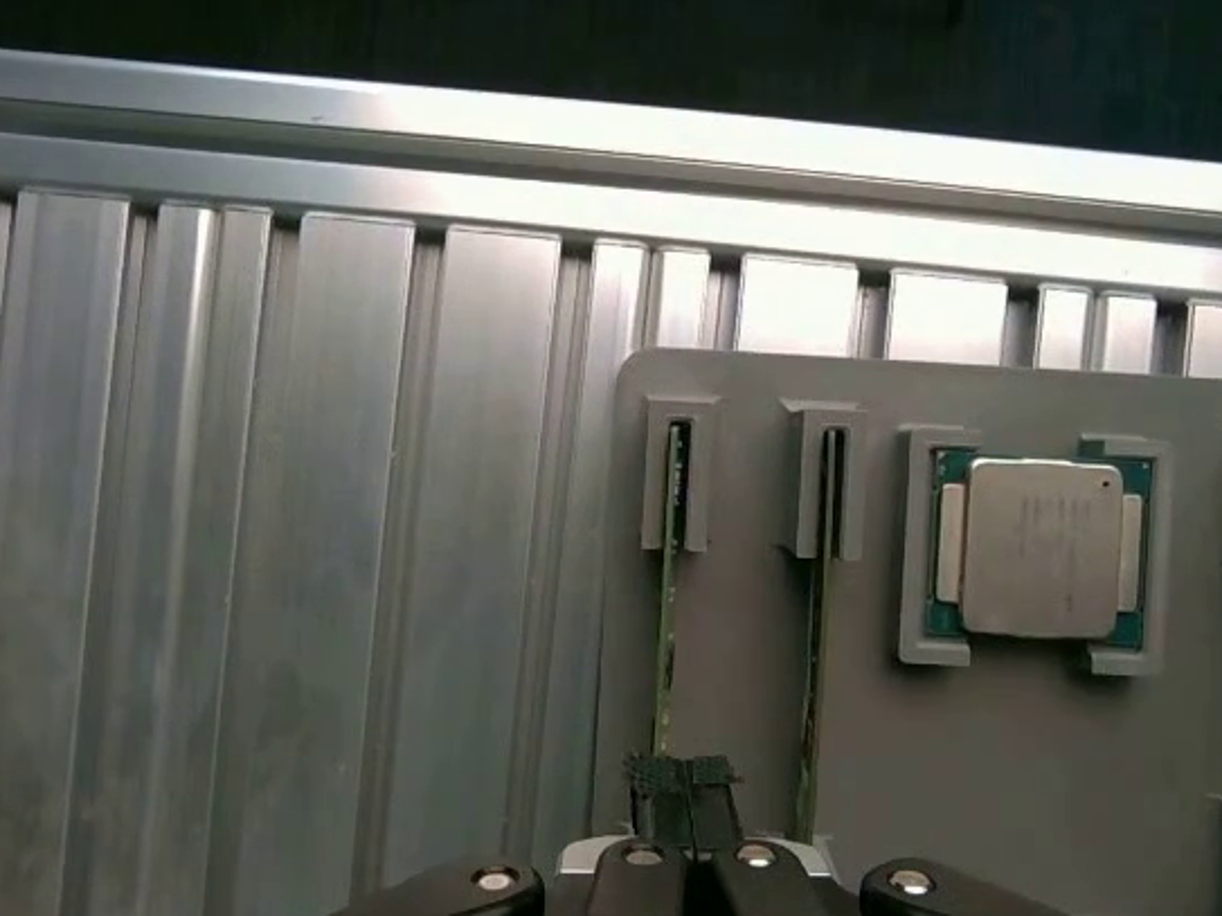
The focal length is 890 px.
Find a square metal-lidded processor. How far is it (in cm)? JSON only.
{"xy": [1040, 516], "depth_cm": 21.3}
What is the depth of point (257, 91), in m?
0.238
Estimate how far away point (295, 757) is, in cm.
23.7
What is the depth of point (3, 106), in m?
0.240
